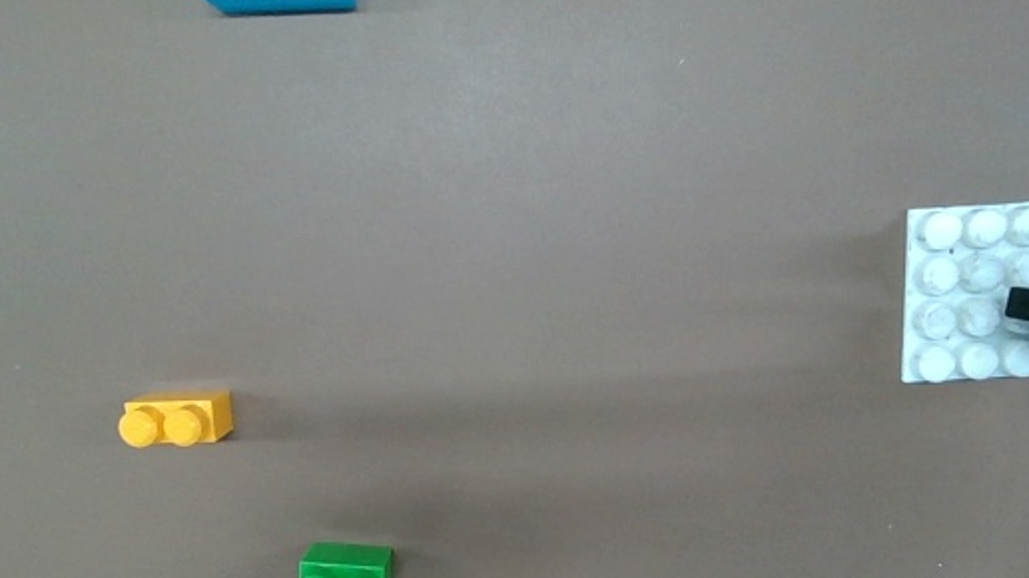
Prompt: need width of the yellow block
Response: 1.4 inches

Prompt: depth from camera for the yellow block
Response: 21.0 inches

Prompt: What's the camera depth reading for the green two-stud plastic brick?
Response: 22.2 inches

